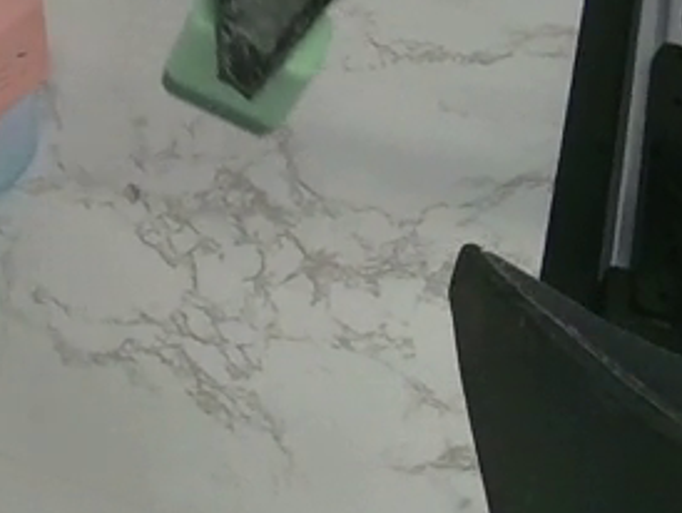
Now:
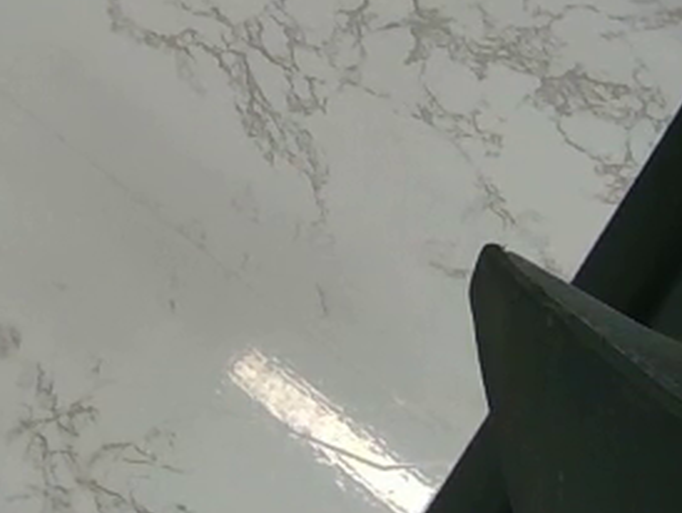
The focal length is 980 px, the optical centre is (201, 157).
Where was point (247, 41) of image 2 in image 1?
[178, 332]
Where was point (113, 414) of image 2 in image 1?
out of view
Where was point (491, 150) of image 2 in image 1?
[407, 352]
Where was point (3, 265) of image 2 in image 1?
out of view
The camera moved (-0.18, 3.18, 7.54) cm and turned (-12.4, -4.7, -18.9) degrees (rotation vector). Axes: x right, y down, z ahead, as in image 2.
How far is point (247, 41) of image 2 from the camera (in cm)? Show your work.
In image 1: (178, 332)
Lens distortion: small
Without the rotation = (178, 332) rotated by (12.4, 4.7, 18.9) degrees = (237, 118)
Disparity in y = 118 - 41 = 77 px
Pixels from centre = 118 - 157 = -39 px
Depth = (focal length * move down - pixels from centre * move ahead) / disparity = (980 * 3.18 - (-39) * 7.54) / 77 = (3116.4 - (-294.06)) / 77 = 3410.46 / 77 = 44.3 cm
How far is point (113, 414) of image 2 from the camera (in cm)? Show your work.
In image 1: out of view, so can't triangulate
Estimated depth ~ 37.3 cm
